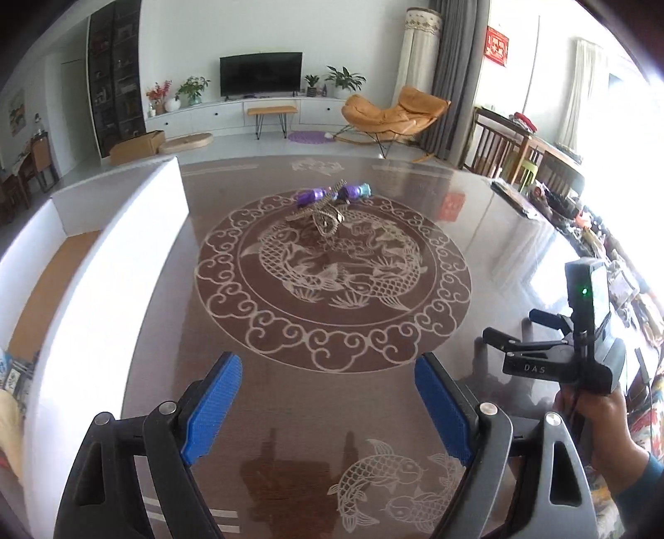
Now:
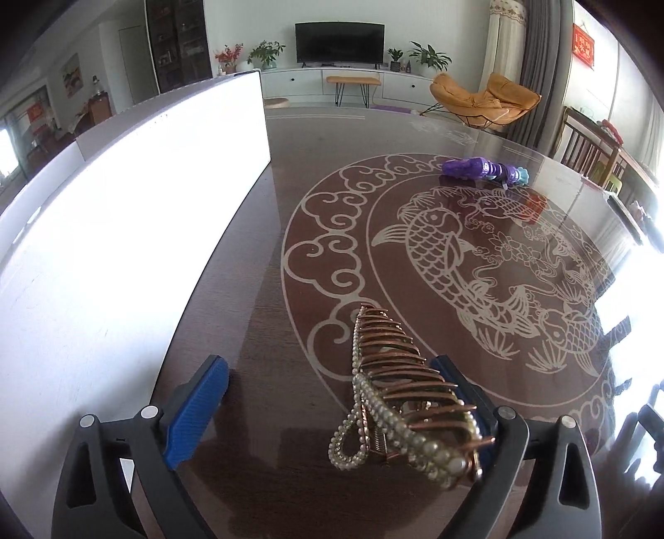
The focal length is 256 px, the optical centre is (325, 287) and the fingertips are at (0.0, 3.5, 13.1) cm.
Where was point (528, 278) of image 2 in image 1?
[343, 258]
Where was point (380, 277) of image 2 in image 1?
[242, 271]
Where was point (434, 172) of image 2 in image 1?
[293, 204]
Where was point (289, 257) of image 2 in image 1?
[199, 268]
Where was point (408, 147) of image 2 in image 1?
[280, 187]
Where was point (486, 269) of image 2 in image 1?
[308, 258]
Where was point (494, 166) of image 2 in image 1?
[326, 193]
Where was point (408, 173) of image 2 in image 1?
[273, 208]
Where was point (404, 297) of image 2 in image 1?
[253, 279]
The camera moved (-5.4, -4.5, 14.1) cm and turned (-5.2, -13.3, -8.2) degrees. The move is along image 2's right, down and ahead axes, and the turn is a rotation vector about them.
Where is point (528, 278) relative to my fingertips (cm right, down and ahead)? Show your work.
Same point in image 1: (343, 258)
Lens distortion: too large to triangulate
Estimated depth: about 14.4 cm
Right of the camera: about 14.9 cm
Down from the camera: about -0.6 cm
Offset = (right, down, depth) - fingertips = (14.9, -0.6, 14.4) - (0.0, 3.5, 13.1) = (14.9, -4.1, 1.3) cm
Is that point where the fingertips would close? no
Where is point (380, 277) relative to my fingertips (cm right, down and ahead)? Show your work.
Same point in image 1: (242, 271)
Lens distortion: too large to triangulate
Estimated depth: about 14.7 cm
Right of the camera = (x - centre x) * depth / focal length = (380 - 325) * 14.7 / 256 = 3.2 cm
Down from the camera = (y - centre y) * depth / focal length = (277 - 287) * 14.7 / 256 = -0.6 cm
Offset = (right, down, depth) - fingertips = (3.2, -0.6, 14.7) - (0.0, 3.5, 13.1) = (3.2, -4.1, 1.6) cm
Is that point where the fingertips would close? no
